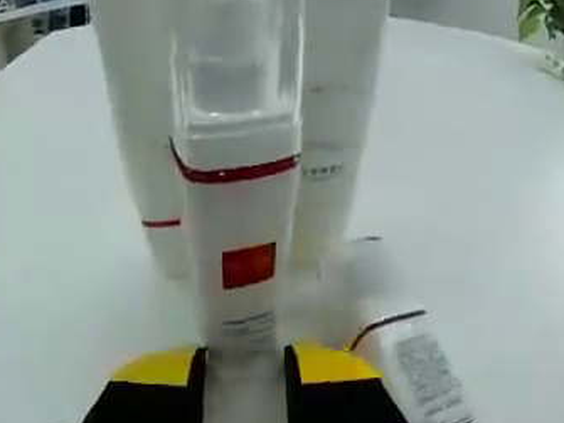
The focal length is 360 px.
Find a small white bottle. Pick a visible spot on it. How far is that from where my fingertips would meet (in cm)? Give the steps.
Where the fingertips would meet: at (231, 319), depth ≈ 12.4 cm
Small white bottle: at (234, 26), depth ≈ 6.1 cm
Forward = object depth - fingertip depth = 6.1 - 12.4 = -6.3 cm
Right of the fingertips ≈ 0.2 cm
Down from the fingertips ≈ -7.9 cm
Straight-line distance = sqrt(forward^2 + right^2 + down^2) = sqrt((-6.3)^2 + 0.2^2 + (-7.9)^2) = 10.1 cm
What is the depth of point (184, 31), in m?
0.061
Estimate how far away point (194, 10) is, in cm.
6.0
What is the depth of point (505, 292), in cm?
13.6
